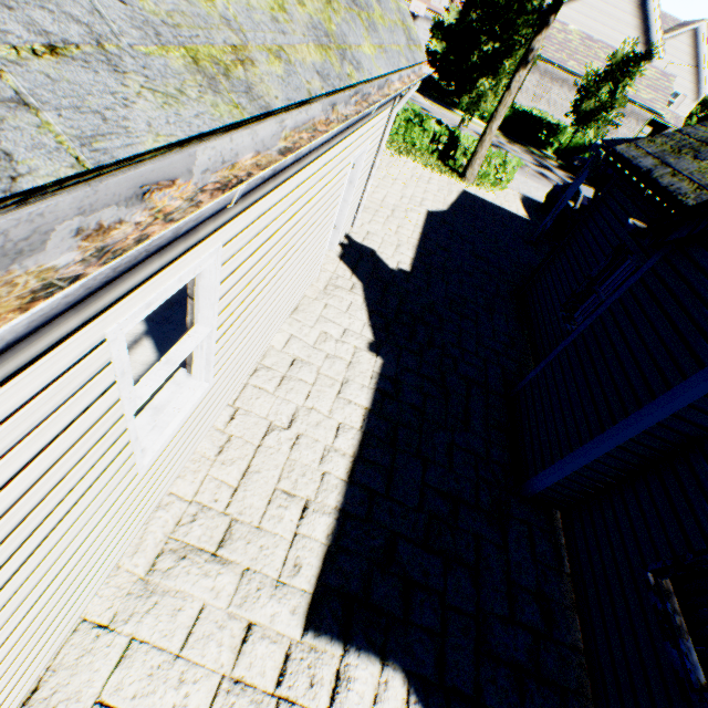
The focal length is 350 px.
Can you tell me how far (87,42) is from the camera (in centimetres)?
104

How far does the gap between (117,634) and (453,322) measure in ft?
22.2

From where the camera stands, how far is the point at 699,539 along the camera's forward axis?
3291 millimetres

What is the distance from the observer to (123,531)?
9.65ft

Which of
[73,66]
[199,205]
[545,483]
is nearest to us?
[73,66]

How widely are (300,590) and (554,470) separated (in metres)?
3.40

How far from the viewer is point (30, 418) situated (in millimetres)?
1456

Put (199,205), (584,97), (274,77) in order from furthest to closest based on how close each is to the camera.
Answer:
1. (584,97)
2. (274,77)
3. (199,205)

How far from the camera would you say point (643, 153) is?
6699 mm

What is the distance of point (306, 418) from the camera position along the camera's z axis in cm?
474

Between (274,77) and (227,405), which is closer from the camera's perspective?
(274,77)

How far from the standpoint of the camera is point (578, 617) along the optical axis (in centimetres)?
411

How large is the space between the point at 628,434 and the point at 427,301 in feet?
15.0

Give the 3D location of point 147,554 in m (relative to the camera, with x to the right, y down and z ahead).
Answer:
(-1.88, 1.83, 3.23)

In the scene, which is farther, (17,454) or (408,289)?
(408,289)

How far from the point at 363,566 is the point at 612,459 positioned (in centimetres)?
313

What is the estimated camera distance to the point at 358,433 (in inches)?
191

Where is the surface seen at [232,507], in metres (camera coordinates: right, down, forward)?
(-1.27, 1.61, 3.72)

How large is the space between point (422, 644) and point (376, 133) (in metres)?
7.74

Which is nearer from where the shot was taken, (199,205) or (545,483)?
(199,205)

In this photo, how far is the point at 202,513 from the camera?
3.59 metres

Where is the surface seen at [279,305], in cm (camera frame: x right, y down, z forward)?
(-105, -67, 496)

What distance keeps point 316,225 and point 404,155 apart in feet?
38.6
